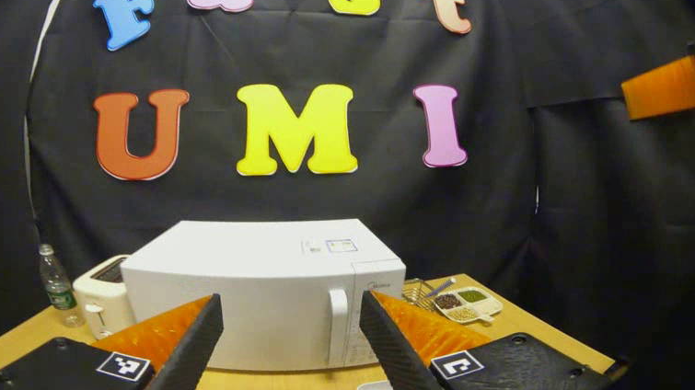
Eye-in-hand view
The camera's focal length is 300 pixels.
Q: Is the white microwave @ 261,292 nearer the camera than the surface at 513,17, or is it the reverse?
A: the white microwave @ 261,292
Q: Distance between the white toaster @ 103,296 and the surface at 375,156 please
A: approx. 30.3 inches
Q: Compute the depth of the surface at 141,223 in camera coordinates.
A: approx. 26.5 inches
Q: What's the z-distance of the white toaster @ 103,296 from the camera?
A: approx. 13.0 inches
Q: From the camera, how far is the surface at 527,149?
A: approx. 35.2 inches
